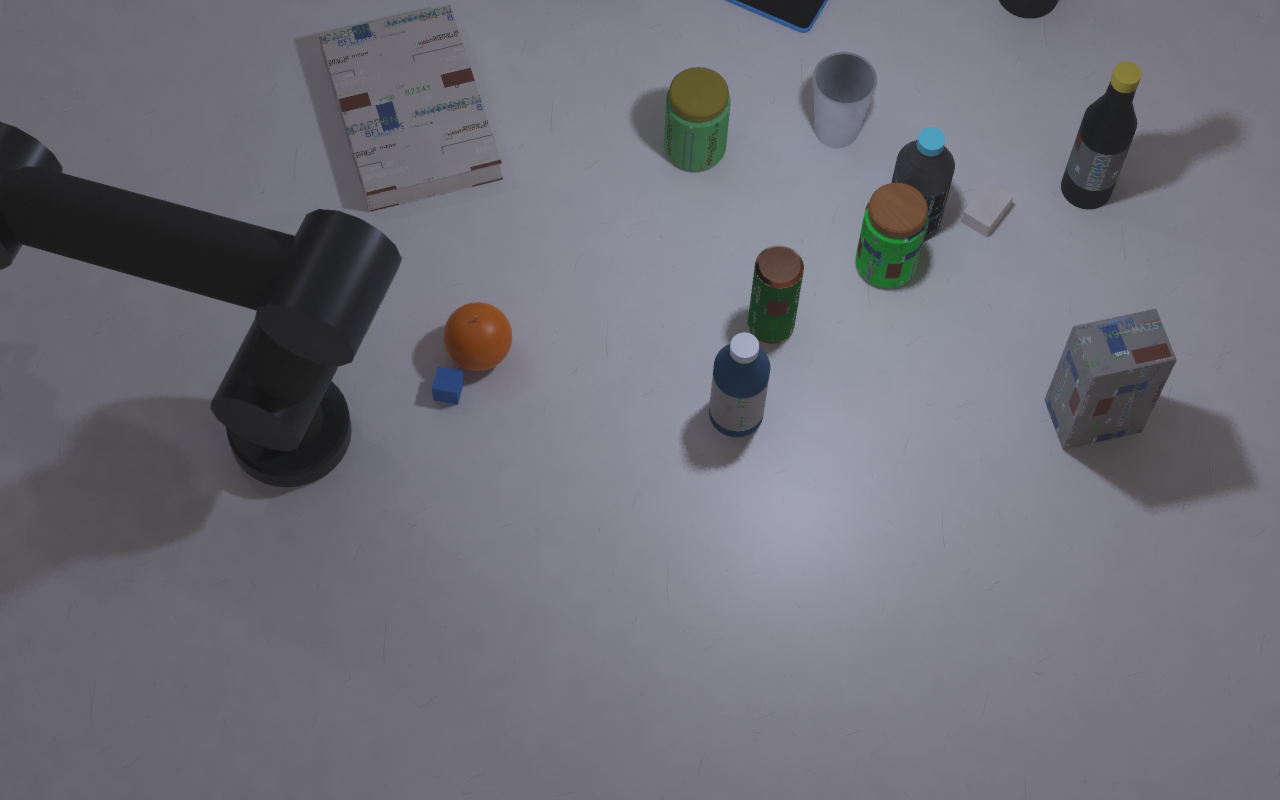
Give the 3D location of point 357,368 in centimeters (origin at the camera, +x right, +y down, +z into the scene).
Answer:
(-31.4, -3.5, 254.9)

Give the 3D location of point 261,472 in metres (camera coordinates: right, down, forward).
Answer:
(-0.406, 0.078, 2.454)

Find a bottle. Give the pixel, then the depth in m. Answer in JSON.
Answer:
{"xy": [739, 386], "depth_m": 2.419}

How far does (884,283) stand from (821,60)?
26.8 cm

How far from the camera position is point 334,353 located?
215.0 centimetres

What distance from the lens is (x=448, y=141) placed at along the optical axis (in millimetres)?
2646

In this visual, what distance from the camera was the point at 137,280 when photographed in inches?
102.14

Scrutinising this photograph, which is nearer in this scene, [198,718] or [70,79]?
[198,718]

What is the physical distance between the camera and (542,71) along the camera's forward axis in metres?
2.736

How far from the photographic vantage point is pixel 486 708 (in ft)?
7.781

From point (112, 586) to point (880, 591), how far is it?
0.815 meters

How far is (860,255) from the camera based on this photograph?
2.586 metres

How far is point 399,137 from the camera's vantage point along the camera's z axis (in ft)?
8.685

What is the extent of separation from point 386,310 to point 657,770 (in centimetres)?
61.6

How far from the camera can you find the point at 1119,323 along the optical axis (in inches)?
94.44

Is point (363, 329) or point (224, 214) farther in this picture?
point (224, 214)

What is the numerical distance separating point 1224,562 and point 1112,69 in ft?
2.115

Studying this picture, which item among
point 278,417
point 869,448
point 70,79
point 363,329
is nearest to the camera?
point 363,329
